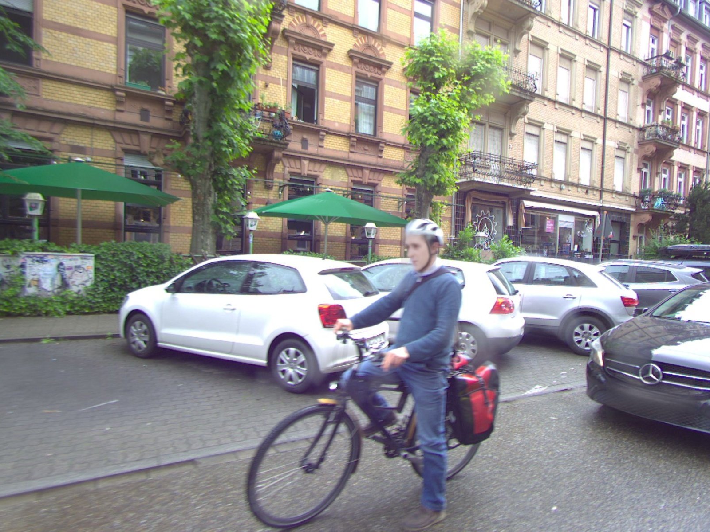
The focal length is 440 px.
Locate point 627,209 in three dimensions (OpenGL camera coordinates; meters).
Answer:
(15.42, 3.07, -24.16)

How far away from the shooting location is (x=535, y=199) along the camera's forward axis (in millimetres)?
20179

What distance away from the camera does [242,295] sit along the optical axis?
511cm

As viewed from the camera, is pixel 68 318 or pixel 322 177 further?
pixel 322 177

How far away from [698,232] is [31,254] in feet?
90.0

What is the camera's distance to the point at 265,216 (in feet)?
46.3

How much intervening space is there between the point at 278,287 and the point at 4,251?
588cm

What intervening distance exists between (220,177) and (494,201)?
12558 mm

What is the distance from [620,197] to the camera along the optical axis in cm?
2377

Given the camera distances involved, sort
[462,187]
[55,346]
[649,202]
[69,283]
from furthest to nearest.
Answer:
[649,202]
[462,187]
[69,283]
[55,346]

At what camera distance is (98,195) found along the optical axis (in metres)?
11.6

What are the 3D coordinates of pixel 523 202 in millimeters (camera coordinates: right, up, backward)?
(7743, 2778, -19727)

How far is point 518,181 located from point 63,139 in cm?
1573

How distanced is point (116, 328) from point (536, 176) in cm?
1885

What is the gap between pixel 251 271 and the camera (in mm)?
5083

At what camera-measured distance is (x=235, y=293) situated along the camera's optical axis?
5.18 m

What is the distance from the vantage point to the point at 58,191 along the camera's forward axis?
1116cm

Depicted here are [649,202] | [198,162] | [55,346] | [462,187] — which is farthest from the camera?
[649,202]

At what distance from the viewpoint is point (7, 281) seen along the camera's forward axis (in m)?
7.73

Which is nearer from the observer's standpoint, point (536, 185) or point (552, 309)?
point (552, 309)

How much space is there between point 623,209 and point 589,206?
123 inches

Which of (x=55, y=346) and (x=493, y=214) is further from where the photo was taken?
(x=493, y=214)

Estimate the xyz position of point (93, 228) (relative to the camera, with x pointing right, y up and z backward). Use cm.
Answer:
(-694, 94, -1191)
